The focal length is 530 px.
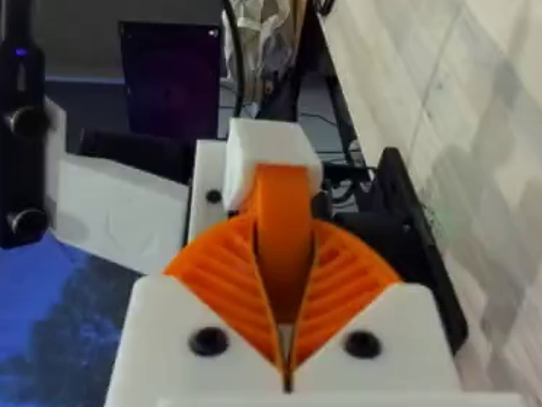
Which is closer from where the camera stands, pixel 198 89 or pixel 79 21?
pixel 198 89

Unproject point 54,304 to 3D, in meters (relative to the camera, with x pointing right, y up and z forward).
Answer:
(-0.950, -0.442, 2.351)

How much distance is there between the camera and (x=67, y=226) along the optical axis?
0.320 meters

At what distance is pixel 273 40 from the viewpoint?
1.355m

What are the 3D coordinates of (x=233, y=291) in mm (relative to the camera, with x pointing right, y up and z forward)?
(-11, -26, 162)

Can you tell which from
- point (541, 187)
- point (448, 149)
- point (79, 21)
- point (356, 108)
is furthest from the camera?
point (79, 21)

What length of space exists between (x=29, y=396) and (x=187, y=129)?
48.01 inches

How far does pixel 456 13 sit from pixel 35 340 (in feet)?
7.463

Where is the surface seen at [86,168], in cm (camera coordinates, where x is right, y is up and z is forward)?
(-10.6, 2.0, 30.7)

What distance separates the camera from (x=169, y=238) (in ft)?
0.984

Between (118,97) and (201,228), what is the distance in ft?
10.010

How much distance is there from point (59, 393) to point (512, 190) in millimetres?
2198

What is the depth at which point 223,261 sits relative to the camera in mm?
170

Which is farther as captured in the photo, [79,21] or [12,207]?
[79,21]

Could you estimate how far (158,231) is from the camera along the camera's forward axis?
30.1 centimetres

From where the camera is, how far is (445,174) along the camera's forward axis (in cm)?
41.0

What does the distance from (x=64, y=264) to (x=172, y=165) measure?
234.2 cm

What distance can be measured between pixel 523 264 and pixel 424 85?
0.193 metres

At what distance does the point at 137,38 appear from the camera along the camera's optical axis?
66.87 inches

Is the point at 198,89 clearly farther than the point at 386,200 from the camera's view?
Yes

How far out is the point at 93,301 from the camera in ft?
7.852

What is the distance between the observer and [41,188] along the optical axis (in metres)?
0.320

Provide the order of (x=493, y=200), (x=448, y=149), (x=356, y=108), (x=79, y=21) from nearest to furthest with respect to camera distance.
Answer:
1. (x=493, y=200)
2. (x=448, y=149)
3. (x=356, y=108)
4. (x=79, y=21)
